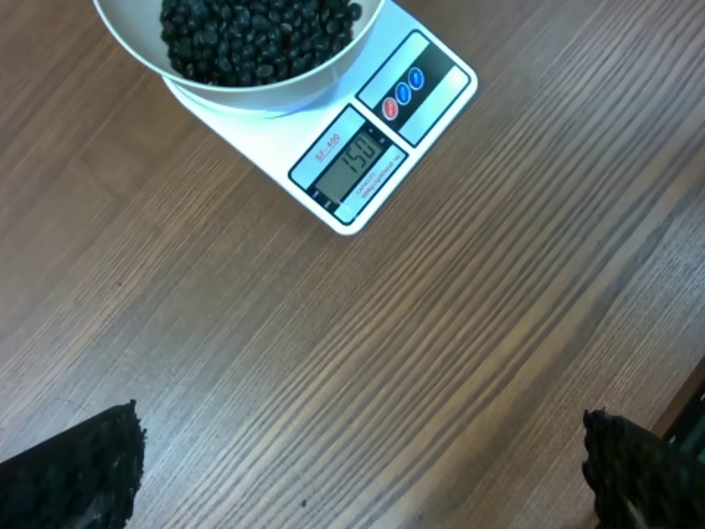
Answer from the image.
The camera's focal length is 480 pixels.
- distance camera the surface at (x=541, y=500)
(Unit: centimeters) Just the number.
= 32.5
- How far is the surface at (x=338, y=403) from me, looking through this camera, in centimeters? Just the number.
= 33.3
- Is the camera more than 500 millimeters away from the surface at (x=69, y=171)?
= No.
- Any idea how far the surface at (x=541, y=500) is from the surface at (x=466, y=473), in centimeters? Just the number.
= 5.6
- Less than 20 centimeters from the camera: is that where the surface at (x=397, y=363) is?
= No.
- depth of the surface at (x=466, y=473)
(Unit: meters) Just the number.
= 0.327
